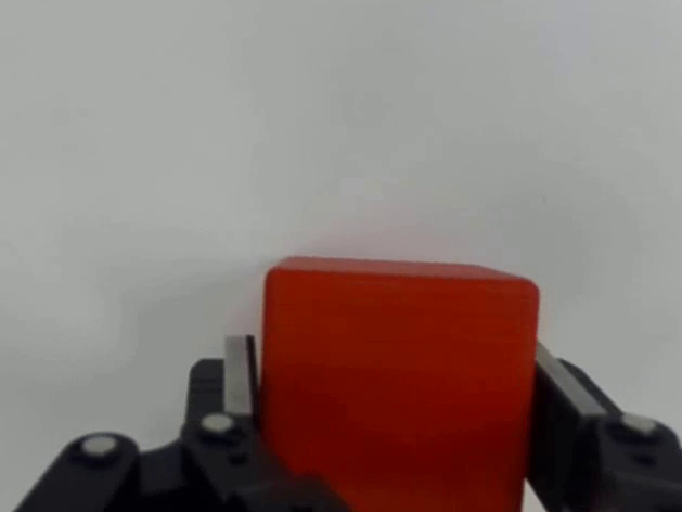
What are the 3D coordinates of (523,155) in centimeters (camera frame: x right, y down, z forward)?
(4.3, -2.4, 19.0)

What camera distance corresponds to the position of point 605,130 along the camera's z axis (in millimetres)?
191

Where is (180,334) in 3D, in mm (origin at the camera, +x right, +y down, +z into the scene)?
(-42, 21, 191)

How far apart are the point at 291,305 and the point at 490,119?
7.5 centimetres

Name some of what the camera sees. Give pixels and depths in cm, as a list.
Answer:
- red cube (400, 356): 15.0 cm

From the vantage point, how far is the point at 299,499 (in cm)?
9.7

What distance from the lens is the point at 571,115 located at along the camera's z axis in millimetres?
190

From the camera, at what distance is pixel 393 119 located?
0.621ft

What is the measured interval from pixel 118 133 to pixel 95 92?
1.2 centimetres

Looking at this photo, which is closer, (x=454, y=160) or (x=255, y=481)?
(x=255, y=481)

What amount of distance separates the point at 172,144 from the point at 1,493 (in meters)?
0.107

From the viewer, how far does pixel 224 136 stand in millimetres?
188

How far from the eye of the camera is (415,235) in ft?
0.626

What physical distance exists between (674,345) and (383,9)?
0.356 ft

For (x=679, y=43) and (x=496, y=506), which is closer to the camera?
(x=496, y=506)

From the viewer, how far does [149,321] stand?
0.624 feet

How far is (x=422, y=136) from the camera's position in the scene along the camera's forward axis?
19.0cm

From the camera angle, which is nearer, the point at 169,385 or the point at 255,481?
the point at 255,481
